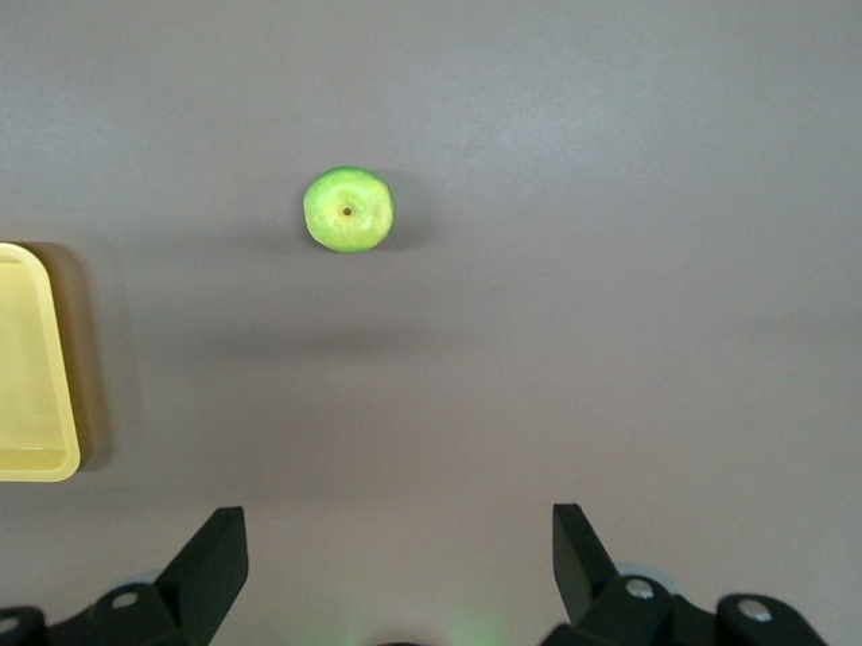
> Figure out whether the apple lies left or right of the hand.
left
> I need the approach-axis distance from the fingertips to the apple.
approx. 30.8 centimetres
